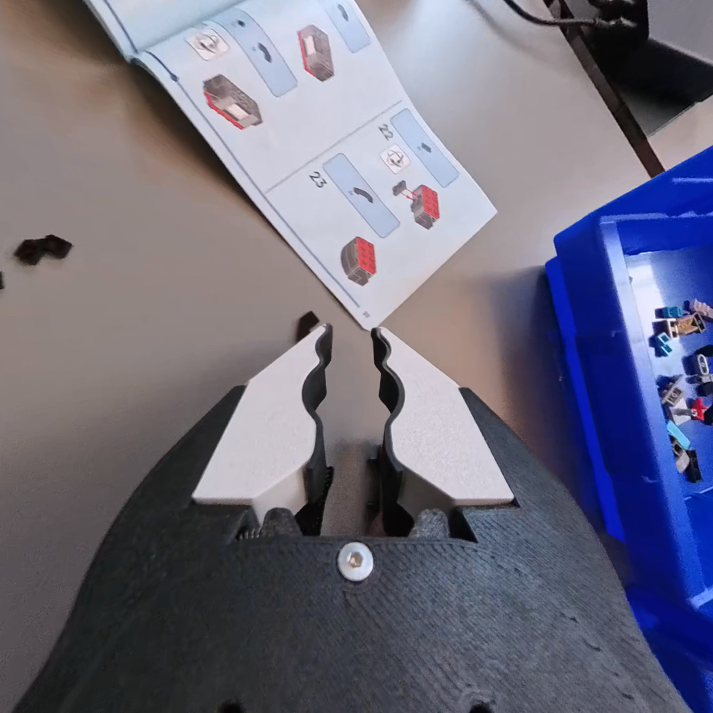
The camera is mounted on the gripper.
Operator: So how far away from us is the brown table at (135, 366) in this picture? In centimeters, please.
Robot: It's 14.7 centimeters away.
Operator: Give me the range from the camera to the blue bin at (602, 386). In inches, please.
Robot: Estimated at 6.6 inches.
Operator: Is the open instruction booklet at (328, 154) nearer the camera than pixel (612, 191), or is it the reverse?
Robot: The open instruction booklet at (328, 154), by the look of it.
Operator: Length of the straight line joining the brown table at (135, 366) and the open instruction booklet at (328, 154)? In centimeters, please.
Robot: About 15.8 centimeters.
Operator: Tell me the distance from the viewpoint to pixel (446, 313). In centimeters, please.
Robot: It's 19.0 centimeters away.
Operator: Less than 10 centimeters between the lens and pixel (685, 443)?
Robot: No.
